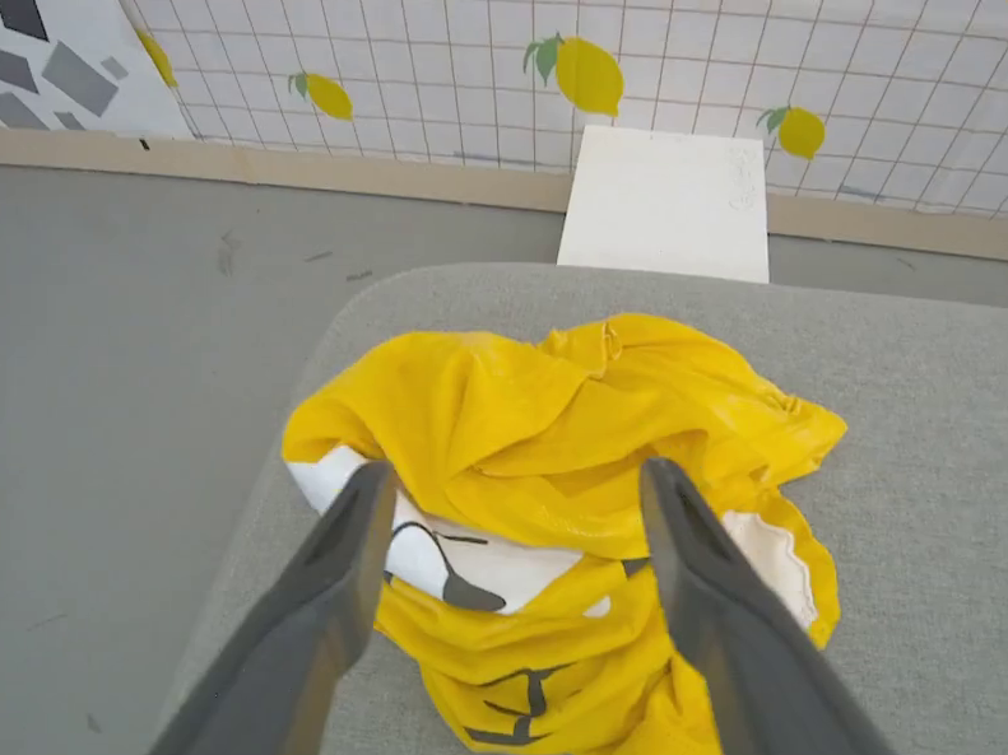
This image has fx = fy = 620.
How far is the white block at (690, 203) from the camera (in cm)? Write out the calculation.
Real size ≈ 22.0 cm
Opposite edges: (569, 197), (767, 208)
Size in the image = sqrt((767 - 569)^2 + (208 - 197)^2) = 198 px
Depth = focal length * real size / size in the image = 620 * 22.0 / 198 = 68.9 cm
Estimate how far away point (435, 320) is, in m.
0.356
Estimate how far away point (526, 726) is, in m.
0.214
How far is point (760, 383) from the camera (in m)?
0.279
